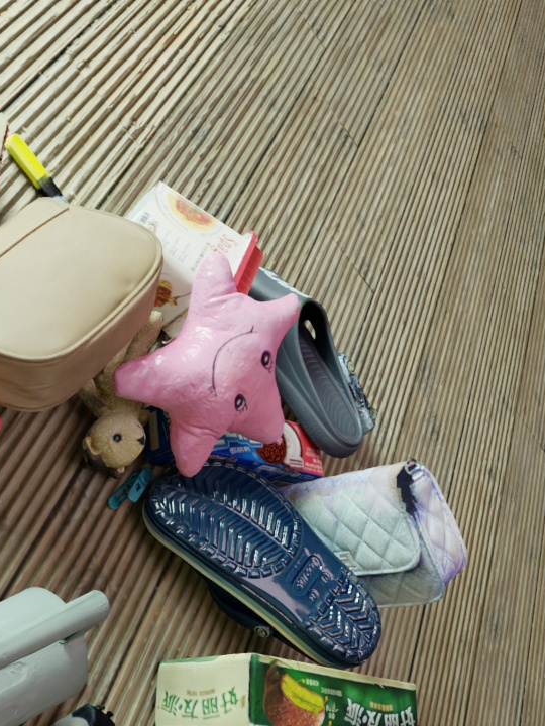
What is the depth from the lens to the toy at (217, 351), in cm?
81.5
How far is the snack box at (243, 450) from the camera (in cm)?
91.3
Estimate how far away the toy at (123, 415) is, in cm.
81.4
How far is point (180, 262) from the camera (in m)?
0.83
